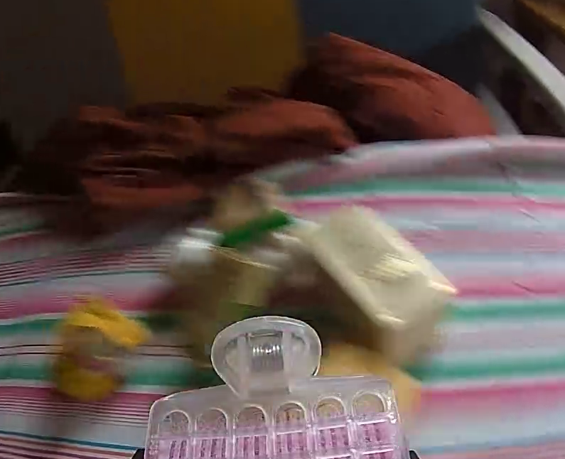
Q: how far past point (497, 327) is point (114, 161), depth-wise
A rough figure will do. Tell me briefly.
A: By about 5 in.
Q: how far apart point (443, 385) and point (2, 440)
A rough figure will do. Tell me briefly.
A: 12 in
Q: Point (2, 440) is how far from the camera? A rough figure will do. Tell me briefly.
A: 10 in from the camera.
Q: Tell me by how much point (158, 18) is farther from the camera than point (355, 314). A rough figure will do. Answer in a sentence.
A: It's 22 in farther away.
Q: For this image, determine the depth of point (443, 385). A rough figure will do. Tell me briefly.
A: Roughly 10 in from the viewpoint.
